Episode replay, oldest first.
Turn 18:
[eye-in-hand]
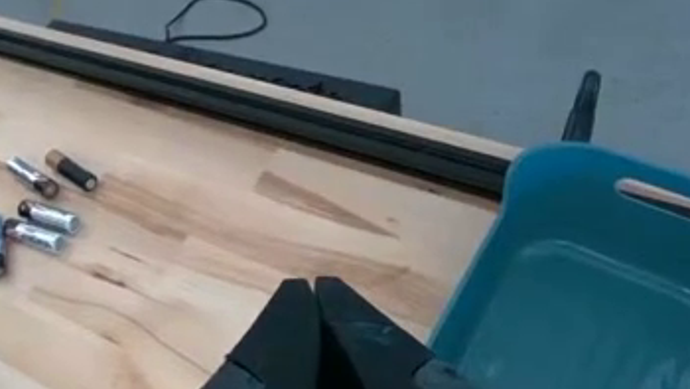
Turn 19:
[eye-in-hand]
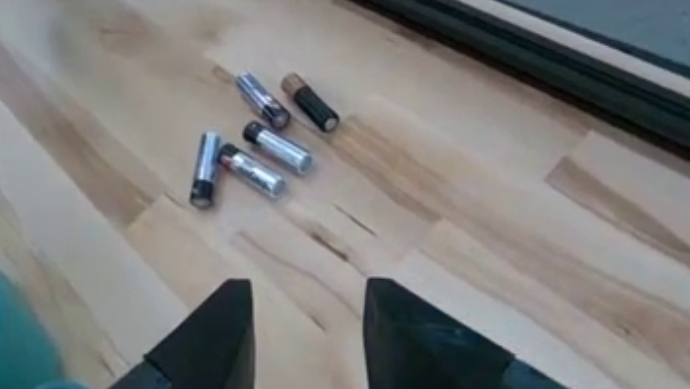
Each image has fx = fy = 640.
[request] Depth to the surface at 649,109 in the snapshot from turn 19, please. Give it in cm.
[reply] 34.8 centimeters
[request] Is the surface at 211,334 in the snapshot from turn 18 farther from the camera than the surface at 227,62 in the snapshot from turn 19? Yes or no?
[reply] No
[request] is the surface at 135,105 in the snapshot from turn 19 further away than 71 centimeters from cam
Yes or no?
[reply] No
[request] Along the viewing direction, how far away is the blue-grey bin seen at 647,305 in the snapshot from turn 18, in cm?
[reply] 38.2 centimeters
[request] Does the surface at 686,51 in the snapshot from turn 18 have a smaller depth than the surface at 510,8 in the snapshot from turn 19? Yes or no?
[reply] No
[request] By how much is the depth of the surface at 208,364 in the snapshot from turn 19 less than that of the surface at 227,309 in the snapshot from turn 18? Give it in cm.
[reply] 32.6 centimeters
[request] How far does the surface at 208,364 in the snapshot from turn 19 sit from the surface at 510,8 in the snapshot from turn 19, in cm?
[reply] 37.8 centimeters
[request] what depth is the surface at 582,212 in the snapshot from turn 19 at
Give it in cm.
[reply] 34.0 centimeters
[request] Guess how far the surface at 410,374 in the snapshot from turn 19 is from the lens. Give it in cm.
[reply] 8.2 centimeters
